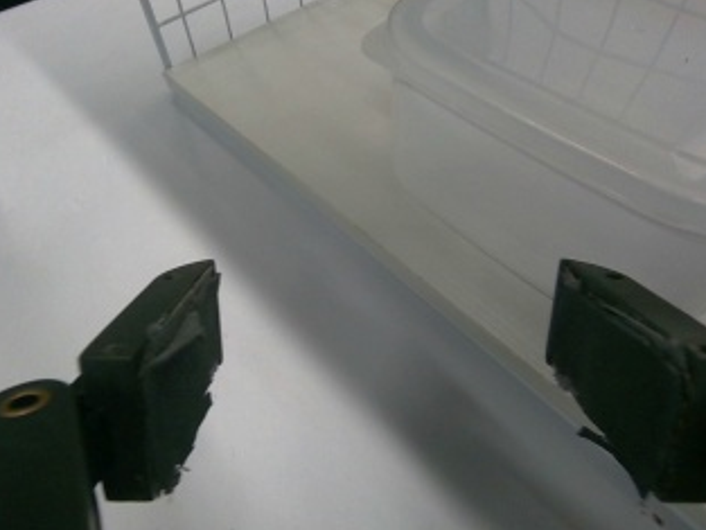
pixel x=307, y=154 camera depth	208 millimeters.
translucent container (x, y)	x=589, y=163
